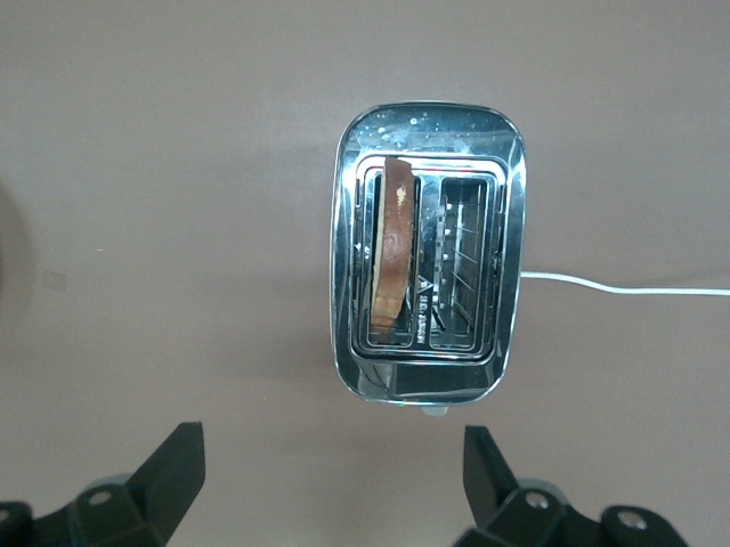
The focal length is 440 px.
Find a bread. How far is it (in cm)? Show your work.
Position in the image: (391, 250)
Edges: (380, 243), (412, 246)
Size in pixels = sqrt((412 - 380)^2 + (246 - 243)^2) = 32 px
Physical size: about 2.0 cm
Depth = focal length * physical size / size in pixels = 440 * 2.0 / 32 = 27.5 cm
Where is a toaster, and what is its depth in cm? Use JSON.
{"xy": [428, 377], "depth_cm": 37.2}
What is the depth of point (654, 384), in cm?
56.1
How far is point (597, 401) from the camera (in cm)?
56.6
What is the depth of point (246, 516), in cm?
60.5
